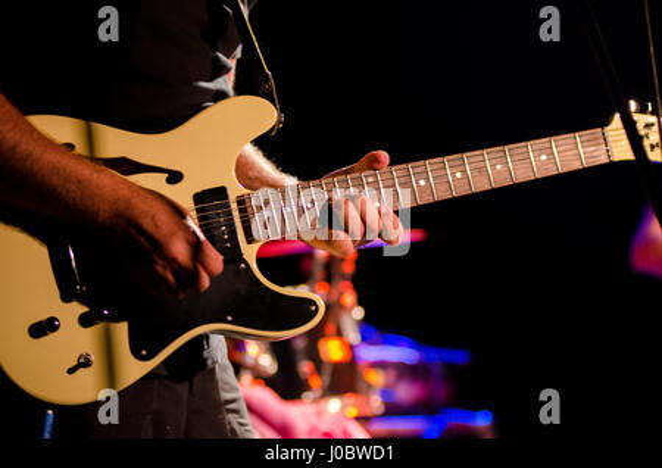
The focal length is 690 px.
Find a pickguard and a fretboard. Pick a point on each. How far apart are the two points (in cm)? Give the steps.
Pickguard: pixel (193, 311), depth ~ 77.9 cm
Fretboard: pixel (422, 181), depth ~ 90.8 cm
Offset in the image plane ~ 31.6 cm
Depth offset = 90.8 - 77.9 = 12.9 cm
Total distance = sqrt(offset in the image plane**2 + depth offset**2) = sqrt(31.6**2 + 12.9**2) = 34.1 cm
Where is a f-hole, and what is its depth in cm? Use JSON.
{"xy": [131, 167], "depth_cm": 78.7}
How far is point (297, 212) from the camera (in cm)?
87.2
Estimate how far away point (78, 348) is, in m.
0.74
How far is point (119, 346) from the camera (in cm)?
75.4
